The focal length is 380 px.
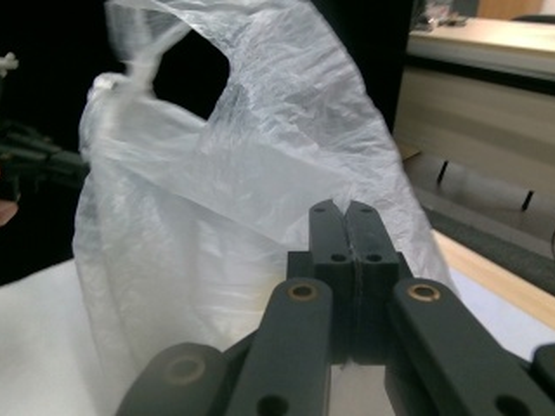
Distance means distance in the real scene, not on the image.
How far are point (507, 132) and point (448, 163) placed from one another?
2.337 feet

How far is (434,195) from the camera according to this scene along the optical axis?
6.099ft

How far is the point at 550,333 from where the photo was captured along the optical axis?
36.9 centimetres

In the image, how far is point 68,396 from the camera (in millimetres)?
363

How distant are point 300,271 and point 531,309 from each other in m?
0.442

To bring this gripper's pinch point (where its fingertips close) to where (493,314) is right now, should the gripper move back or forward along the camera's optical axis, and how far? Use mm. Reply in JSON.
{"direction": "forward", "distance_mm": 283}

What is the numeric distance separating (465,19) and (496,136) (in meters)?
0.725

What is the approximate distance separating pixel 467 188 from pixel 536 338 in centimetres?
169.2

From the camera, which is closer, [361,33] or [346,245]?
[346,245]

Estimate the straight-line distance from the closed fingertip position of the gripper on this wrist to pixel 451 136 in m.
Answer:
1.653

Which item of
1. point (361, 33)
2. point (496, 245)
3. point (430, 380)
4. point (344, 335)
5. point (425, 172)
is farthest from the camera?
point (425, 172)

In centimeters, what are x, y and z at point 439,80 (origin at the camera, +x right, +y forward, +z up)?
(66.8, 150.1, 52.6)

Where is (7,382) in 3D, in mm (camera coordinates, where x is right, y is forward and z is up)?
(-260, 384, -169)

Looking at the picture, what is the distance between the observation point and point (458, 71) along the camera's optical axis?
1.068 m

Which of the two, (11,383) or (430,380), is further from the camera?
(11,383)

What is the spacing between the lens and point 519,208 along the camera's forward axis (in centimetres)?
167.6

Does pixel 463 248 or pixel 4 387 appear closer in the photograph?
pixel 4 387

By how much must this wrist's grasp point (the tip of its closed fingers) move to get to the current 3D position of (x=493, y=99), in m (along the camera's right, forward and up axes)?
(0.798, 1.248, 0.417)

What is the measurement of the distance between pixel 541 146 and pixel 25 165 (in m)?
1.515

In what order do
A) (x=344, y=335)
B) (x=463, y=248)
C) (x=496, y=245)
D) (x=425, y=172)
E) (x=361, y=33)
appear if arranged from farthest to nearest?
1. (x=425, y=172)
2. (x=496, y=245)
3. (x=361, y=33)
4. (x=463, y=248)
5. (x=344, y=335)

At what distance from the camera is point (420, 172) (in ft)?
6.719

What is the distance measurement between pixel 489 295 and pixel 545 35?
1.424 m

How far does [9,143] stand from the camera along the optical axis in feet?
1.089

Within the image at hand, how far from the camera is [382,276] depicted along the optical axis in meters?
0.078

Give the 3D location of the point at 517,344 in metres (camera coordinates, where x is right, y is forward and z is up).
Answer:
(0.243, 0.362, -0.138)

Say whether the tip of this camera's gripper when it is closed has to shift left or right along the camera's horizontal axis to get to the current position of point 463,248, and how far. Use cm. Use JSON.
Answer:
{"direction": "right", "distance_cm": 24.8}

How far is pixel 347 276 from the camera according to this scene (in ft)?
0.265
